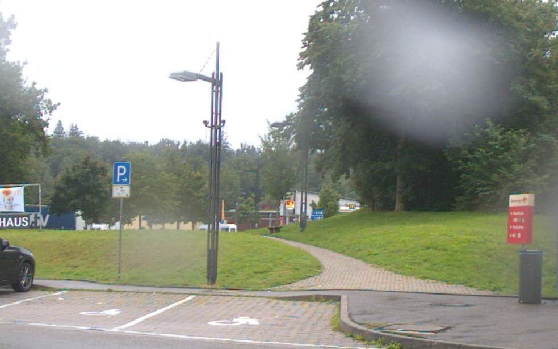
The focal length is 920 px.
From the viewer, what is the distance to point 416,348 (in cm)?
1164

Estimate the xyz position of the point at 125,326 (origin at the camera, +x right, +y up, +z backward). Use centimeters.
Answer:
(-255, -240, -1519)

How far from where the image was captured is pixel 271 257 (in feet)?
86.7

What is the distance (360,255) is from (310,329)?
55.1 ft

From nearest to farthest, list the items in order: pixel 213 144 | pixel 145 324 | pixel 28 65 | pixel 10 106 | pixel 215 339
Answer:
pixel 215 339, pixel 145 324, pixel 213 144, pixel 10 106, pixel 28 65

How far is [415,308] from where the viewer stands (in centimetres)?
1585

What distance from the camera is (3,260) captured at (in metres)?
21.8

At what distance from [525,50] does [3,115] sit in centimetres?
3074

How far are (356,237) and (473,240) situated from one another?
7541mm

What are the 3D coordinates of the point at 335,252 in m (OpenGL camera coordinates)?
(2.06, -2.72, -33.48)

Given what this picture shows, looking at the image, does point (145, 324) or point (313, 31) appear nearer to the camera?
point (145, 324)

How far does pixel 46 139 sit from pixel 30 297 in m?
35.5

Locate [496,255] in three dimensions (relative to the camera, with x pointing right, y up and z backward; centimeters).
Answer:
(678, -239, -2832)

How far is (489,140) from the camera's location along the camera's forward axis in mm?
41586

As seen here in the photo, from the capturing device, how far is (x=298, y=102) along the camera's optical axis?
45.5 metres

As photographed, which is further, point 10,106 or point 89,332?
point 10,106

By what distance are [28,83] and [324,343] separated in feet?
155

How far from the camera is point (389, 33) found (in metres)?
42.7

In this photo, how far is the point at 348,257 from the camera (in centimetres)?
3035

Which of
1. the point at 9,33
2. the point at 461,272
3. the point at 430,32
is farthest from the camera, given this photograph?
the point at 9,33

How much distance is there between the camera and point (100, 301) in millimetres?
19566

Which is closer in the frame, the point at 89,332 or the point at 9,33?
the point at 89,332

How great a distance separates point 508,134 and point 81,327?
96.1 ft
